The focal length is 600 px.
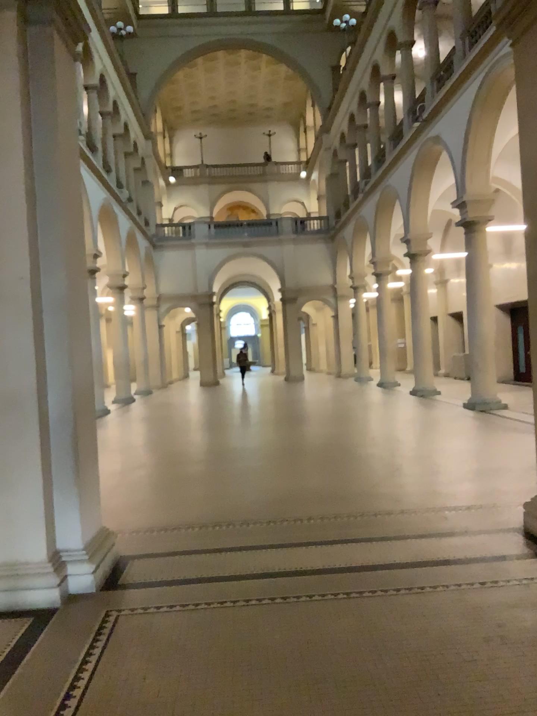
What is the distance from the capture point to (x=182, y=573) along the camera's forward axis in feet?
13.9

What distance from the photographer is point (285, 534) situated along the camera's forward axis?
4.99 m

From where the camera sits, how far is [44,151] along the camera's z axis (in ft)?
13.3

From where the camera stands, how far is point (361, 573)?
4.08 meters

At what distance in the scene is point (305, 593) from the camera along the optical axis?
3.80 metres

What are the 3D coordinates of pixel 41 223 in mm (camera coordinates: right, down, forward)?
(-1523, -855, 4051)

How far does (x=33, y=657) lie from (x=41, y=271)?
2.35 meters

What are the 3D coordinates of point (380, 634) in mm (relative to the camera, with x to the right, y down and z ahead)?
(606, 1526, 3211)

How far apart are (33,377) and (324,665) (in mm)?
2536

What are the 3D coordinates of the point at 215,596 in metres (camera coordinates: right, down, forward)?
(-0.33, 1.57, 3.82)

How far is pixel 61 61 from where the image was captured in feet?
13.9

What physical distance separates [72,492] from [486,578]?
2869mm

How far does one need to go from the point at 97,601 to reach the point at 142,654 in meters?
0.82

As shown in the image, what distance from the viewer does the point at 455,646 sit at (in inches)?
121

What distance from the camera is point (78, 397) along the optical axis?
4238 mm

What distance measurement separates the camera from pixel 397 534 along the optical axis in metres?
4.89
